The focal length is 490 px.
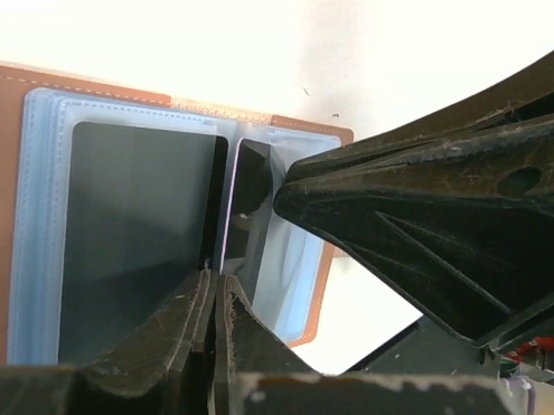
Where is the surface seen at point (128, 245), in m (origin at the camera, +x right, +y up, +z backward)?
(-0.048, -0.012, -0.151)

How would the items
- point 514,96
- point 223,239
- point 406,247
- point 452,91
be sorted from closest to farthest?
point 514,96 < point 406,247 < point 223,239 < point 452,91

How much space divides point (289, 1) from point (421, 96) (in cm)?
11.1

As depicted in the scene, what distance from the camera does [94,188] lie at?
139mm

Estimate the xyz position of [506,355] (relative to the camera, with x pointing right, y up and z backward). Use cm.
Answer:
(6.8, -4.4, -14.9)

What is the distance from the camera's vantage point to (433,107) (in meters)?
0.283

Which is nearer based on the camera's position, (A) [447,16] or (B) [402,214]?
(B) [402,214]

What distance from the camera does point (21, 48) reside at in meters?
0.126

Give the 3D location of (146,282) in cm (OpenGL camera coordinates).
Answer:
(-4.4, -2.5, -15.9)

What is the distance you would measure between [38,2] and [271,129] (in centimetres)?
9.3

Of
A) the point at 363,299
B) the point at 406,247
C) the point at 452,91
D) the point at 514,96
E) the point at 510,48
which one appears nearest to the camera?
the point at 514,96

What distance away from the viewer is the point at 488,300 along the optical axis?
145 millimetres

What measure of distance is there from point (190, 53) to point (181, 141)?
0.103 ft

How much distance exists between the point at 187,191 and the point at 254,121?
4.4 centimetres

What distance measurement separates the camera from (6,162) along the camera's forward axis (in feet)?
0.414

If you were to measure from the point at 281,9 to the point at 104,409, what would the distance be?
0.580 ft

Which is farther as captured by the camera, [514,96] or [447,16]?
[447,16]

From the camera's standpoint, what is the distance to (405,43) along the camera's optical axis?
252 mm

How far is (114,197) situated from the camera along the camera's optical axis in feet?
0.473

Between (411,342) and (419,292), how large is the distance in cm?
18.2

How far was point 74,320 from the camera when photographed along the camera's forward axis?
14.2 centimetres

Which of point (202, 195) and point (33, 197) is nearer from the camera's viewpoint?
point (33, 197)

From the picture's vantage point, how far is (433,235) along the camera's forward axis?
143mm
